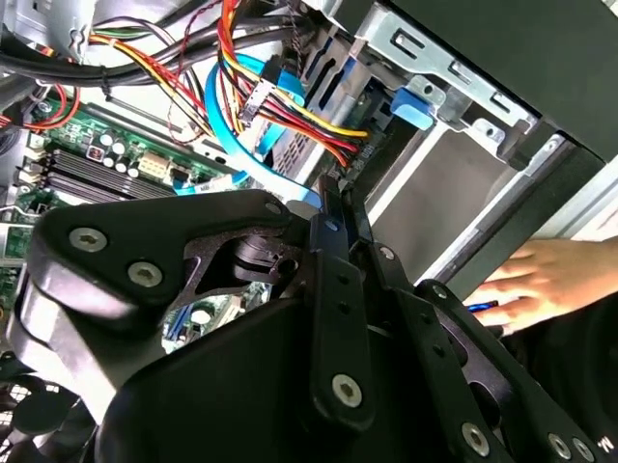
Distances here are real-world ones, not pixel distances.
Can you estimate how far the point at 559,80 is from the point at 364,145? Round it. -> 7 centimetres
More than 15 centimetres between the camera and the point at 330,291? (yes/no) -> no
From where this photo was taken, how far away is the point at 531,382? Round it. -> 10 centimetres
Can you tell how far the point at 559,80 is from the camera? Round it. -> 14 centimetres
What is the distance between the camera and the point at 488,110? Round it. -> 15 centimetres
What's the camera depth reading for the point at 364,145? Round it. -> 16 centimetres
